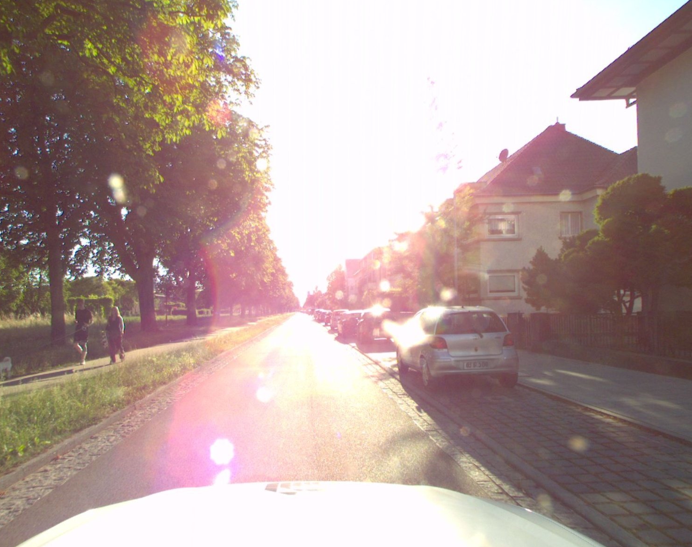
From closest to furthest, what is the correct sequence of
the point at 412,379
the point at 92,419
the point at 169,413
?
the point at 92,419 < the point at 169,413 < the point at 412,379

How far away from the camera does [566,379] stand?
8779mm

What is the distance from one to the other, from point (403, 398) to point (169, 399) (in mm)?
4049

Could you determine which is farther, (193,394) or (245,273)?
(245,273)

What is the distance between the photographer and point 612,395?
722 cm

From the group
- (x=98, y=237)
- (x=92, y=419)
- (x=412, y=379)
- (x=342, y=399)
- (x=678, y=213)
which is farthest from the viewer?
(x=98, y=237)

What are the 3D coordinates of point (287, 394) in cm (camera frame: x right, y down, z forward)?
(-107, 210, 776)

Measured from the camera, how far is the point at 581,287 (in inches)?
430

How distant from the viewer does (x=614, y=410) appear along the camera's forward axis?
20.8 feet

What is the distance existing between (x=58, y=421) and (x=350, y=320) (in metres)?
19.2

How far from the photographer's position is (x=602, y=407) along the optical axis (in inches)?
256

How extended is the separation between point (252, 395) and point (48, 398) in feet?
10.4

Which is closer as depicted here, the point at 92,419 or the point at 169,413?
the point at 92,419

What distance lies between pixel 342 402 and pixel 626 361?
631cm

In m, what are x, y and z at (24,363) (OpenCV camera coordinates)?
(-8.14, 2.23, 10.46)

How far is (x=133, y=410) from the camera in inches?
265

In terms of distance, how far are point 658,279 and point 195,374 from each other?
1093 cm

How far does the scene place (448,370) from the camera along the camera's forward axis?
8.10 meters

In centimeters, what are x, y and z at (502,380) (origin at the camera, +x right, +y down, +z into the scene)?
(282, 196, 861)

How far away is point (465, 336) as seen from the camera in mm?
8218

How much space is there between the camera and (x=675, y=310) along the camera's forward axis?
12.5 metres

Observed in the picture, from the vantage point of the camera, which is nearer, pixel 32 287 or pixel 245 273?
pixel 245 273

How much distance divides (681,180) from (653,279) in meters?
3.15
